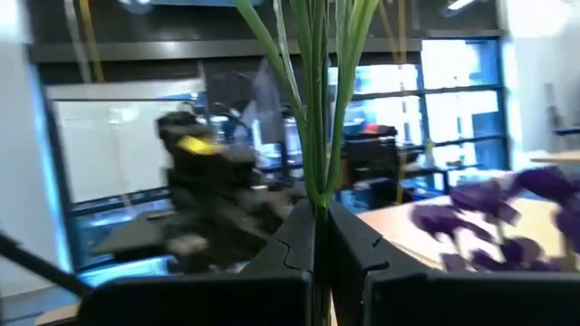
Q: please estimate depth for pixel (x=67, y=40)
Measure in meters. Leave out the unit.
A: 2.65
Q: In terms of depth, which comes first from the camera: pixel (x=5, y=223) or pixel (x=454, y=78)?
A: pixel (x=5, y=223)
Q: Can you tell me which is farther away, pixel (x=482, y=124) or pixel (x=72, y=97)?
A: pixel (x=482, y=124)
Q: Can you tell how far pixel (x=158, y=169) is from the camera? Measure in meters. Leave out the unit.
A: 2.78
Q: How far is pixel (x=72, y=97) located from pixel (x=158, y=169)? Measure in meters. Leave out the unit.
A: 1.01
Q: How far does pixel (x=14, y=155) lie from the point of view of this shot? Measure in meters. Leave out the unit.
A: 2.45
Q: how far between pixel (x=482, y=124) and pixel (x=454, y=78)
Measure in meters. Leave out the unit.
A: 0.77
